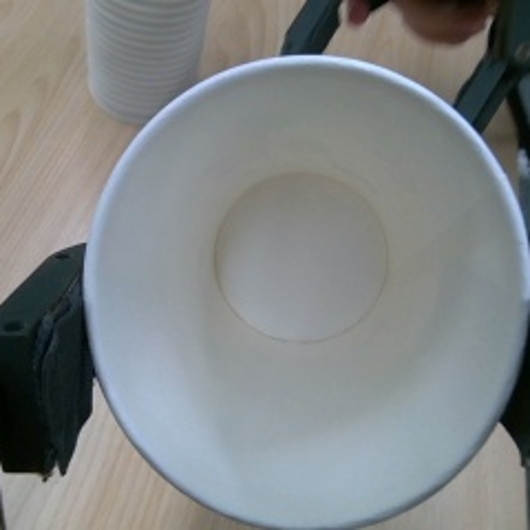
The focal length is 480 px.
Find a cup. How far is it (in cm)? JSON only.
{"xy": [144, 32], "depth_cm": 26.5}
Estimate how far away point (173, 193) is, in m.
0.094
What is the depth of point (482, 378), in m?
0.082
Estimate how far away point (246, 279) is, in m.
0.130
